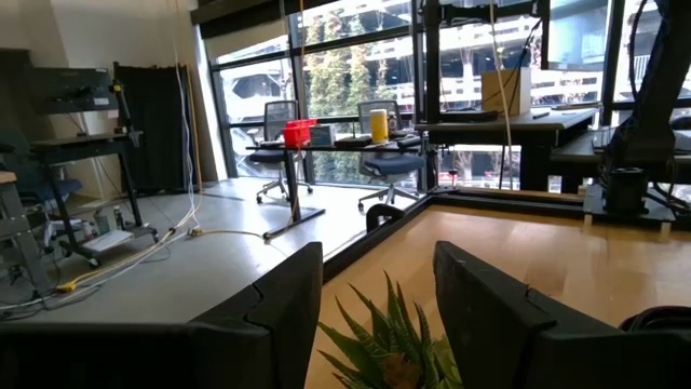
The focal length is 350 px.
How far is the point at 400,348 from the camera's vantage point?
22.4 cm

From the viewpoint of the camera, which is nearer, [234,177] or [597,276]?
[597,276]

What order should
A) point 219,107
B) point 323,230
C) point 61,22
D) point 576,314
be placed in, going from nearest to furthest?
1. point 576,314
2. point 323,230
3. point 61,22
4. point 219,107

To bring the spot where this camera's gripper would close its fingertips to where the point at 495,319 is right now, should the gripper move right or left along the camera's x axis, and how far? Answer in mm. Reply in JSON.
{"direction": "right", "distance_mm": 19}

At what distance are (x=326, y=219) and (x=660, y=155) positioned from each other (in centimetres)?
254.2

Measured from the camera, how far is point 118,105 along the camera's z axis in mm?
2771

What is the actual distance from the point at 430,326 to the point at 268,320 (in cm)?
36.5

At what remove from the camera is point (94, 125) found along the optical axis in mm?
3005

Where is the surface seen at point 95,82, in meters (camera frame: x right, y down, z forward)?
(-1.930, -0.879, 2.633)

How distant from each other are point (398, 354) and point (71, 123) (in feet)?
12.718

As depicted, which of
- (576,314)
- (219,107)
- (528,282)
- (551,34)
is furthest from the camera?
(219,107)

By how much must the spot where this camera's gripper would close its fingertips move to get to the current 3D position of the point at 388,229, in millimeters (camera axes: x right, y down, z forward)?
(63, 40, 542)

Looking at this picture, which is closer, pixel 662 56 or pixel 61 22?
pixel 662 56

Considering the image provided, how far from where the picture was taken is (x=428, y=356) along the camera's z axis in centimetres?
21.5

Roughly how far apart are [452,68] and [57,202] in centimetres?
329.5

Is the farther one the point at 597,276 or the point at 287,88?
the point at 287,88

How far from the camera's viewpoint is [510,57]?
101.68 inches

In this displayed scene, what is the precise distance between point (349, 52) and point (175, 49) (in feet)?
7.111

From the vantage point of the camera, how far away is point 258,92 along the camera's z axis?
404.8 centimetres

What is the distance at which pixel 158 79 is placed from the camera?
3.915 m

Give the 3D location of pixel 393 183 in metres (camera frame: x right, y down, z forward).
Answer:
(0.418, -0.139, 3.278)

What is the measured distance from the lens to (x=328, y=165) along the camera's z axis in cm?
389.2

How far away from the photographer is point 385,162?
115.15 inches

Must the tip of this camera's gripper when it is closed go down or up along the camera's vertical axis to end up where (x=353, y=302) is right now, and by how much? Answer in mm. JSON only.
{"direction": "down", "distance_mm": 116}

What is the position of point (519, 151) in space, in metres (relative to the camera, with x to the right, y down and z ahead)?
(0.507, -0.137, 1.030)

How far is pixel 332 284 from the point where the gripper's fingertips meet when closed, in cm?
40.1

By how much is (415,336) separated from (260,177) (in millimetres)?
4460
